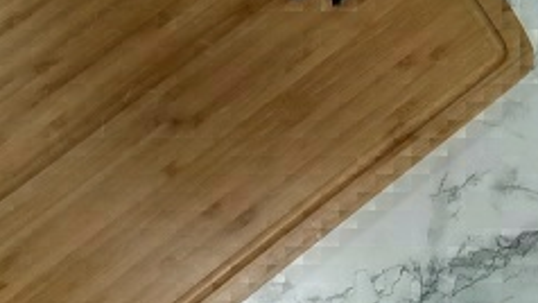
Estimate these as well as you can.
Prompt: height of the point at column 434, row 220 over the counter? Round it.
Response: 0cm.

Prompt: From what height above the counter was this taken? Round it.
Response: 43cm.

